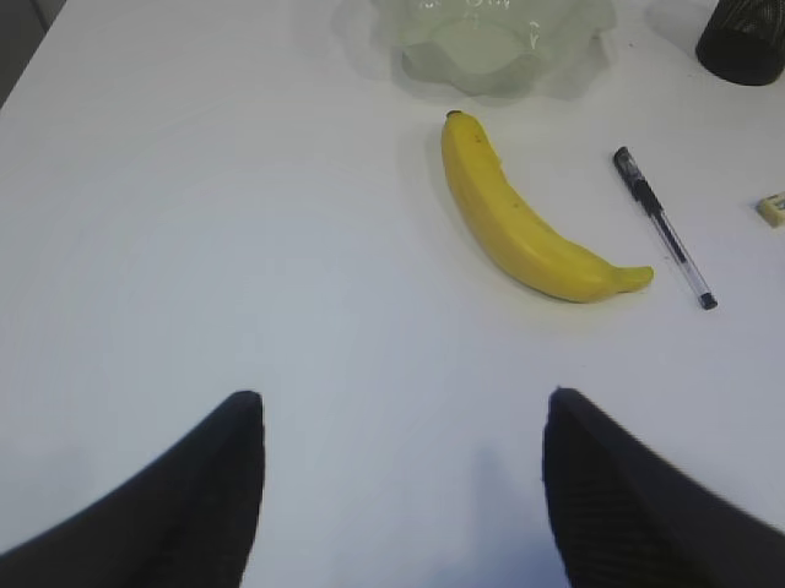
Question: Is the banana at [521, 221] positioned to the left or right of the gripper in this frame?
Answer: right

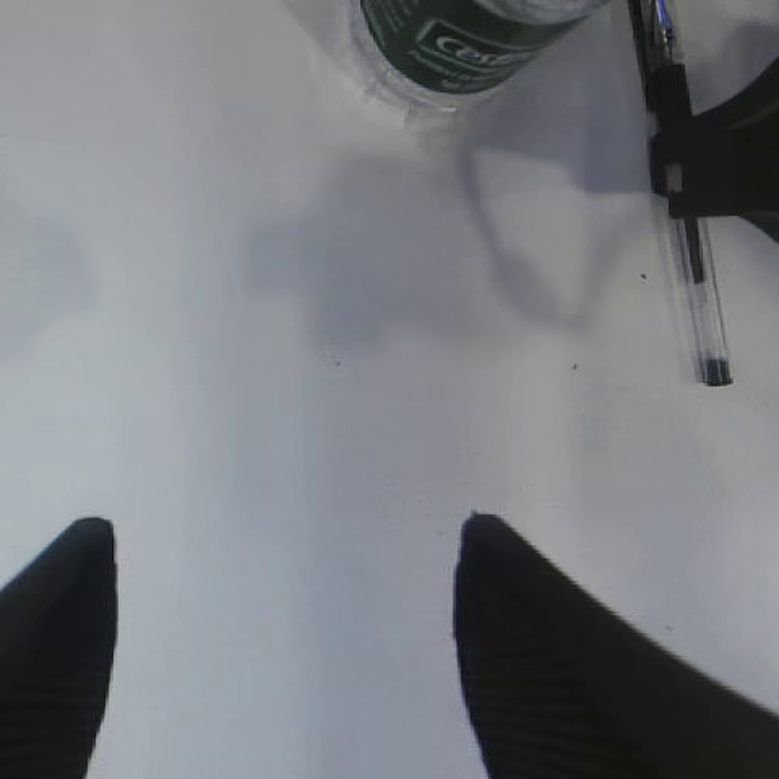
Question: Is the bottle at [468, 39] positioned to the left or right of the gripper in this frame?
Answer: right

